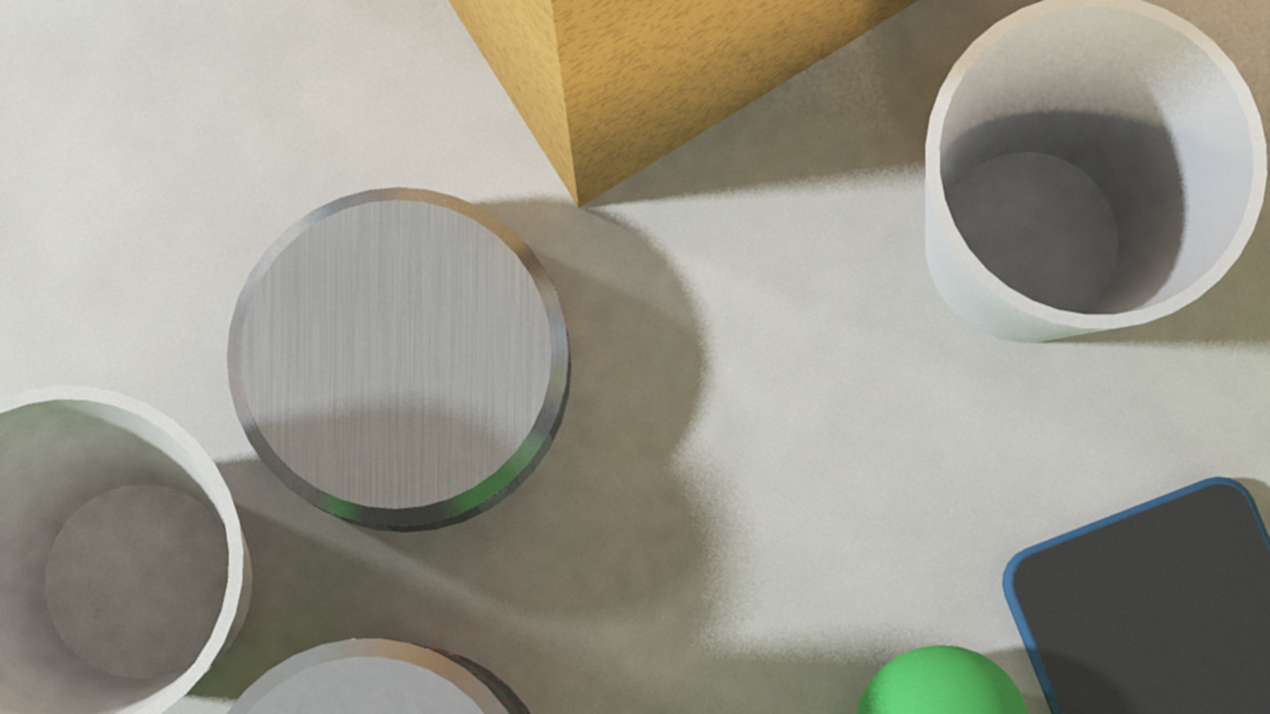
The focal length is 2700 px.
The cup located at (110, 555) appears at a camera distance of 69cm.
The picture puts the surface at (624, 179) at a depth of 71cm.
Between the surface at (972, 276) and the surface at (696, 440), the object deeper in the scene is the surface at (696, 440).
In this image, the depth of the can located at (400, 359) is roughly 67cm.
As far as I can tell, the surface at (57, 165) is 71cm from the camera.
